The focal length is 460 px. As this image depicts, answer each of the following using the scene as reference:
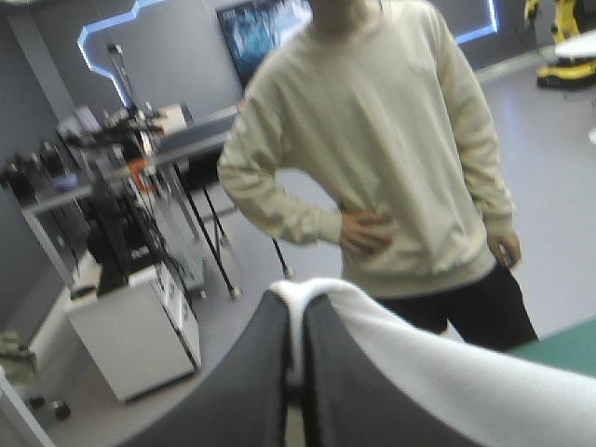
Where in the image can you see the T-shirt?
(438, 362)

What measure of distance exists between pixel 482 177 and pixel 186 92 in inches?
144.67

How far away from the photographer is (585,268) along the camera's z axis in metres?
2.045

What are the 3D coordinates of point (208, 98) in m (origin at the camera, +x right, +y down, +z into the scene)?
(-0.799, -0.953, 4.283)

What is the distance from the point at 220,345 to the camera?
246.8cm

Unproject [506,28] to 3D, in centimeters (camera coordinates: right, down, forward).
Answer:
(210.8, -171.8, 463.0)

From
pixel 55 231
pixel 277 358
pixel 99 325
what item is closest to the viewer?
pixel 277 358

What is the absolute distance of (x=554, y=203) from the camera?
8.498 ft

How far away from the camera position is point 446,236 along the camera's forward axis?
95.3 centimetres

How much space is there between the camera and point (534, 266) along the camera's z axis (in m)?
2.159

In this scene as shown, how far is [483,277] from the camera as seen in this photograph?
3.313 feet

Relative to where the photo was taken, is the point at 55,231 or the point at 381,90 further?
the point at 55,231

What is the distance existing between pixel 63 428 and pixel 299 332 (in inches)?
104.40

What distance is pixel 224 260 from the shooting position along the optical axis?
133.46 inches

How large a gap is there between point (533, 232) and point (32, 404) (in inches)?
108.95

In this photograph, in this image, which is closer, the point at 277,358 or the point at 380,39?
the point at 277,358

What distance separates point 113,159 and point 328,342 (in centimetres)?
273.4

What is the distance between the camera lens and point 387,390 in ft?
0.239
